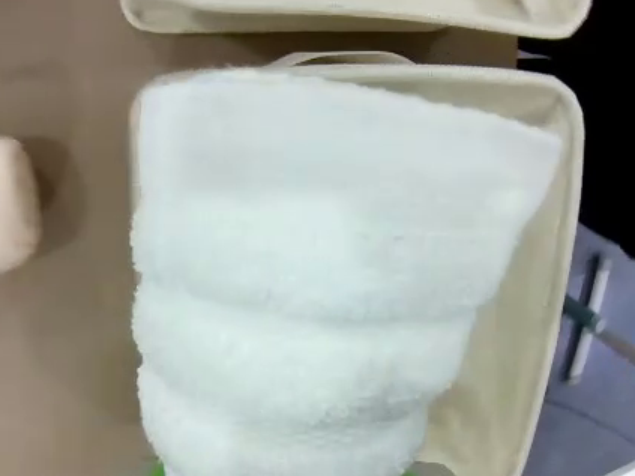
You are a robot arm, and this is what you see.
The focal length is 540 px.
**quick q: the white towel at (314, 359) under 5 cm from the cam?**
No

**what depth is the surface at (194, 111) at
Use centimeters.**
7.7 cm

**I want to know how far the surface at (125, 422) is from the camera. Use centimeters.**
35.9 cm

**What's the distance between the surface at (297, 125) and the surface at (288, 368), in centimeters?**
3.6 cm

**depth from camera for the surface at (395, 385)
Use centimeters.**
8.8 cm

**Need to know the nearer one: the surface at (297, 125) or the surface at (557, 277).**
The surface at (297, 125)

**How far does the surface at (288, 368) lie from the point of view of this shot, in centimeters?**
8.2 cm

